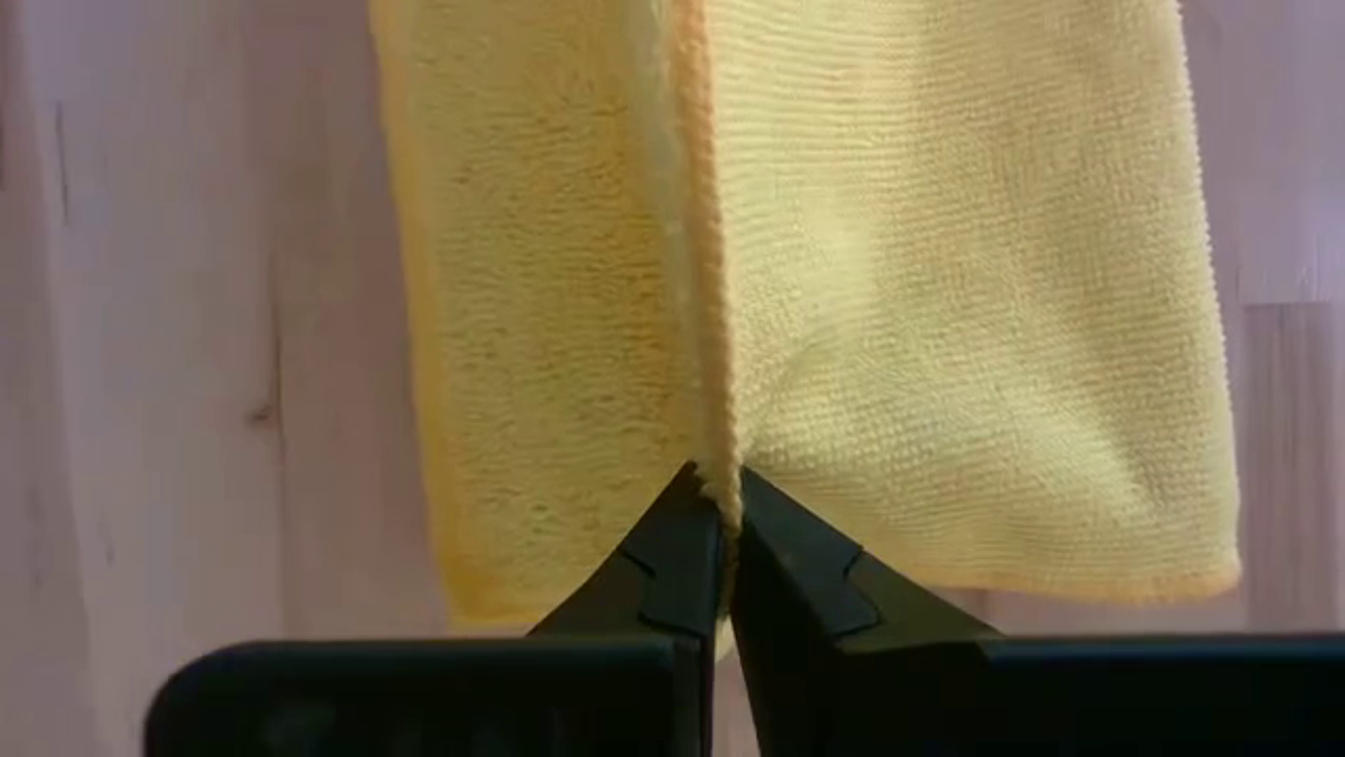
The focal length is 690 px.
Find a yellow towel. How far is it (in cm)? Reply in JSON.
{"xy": [969, 295], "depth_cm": 12.8}
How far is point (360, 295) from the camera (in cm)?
13.6
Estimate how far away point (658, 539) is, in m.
0.08
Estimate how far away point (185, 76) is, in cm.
13.3
